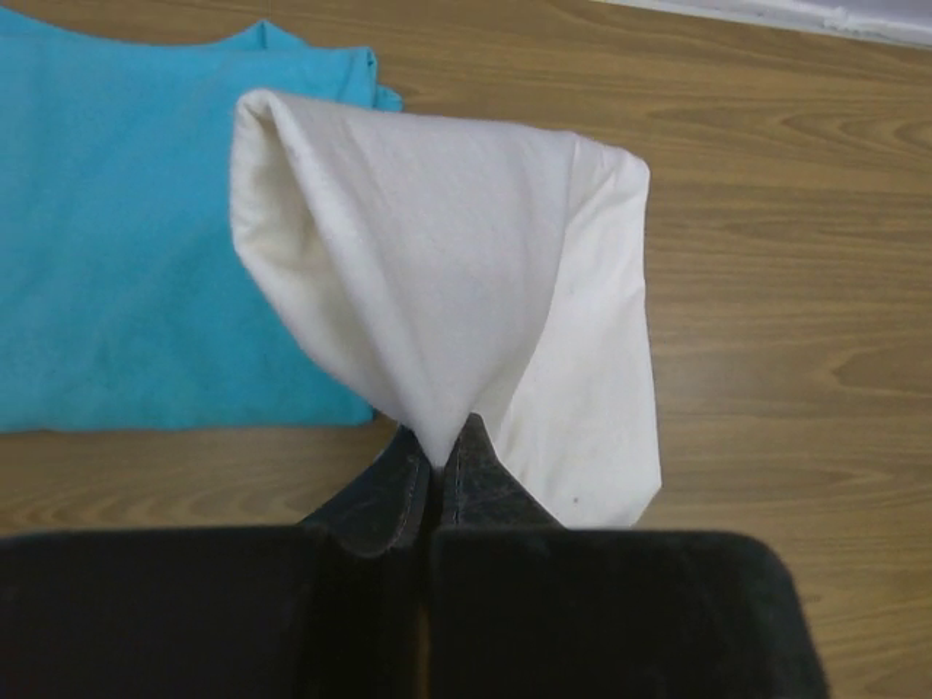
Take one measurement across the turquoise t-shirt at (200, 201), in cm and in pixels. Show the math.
True size ≈ 20.5 cm
Edges: (200, 45), (200, 425)
Apparent size = 425 − 45 = 380 px
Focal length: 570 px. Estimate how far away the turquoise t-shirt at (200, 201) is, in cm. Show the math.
Depth = focal length × true size / apparent size = 570 × 20.5 / 380 = 30.8 cm
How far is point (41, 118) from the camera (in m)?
0.286
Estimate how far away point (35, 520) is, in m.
0.291
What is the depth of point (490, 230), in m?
0.145
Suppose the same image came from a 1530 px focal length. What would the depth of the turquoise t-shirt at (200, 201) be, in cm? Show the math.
Depth = focal length × true size / apparent size = 1530 × 20.5 / 380 = 82.5 cm
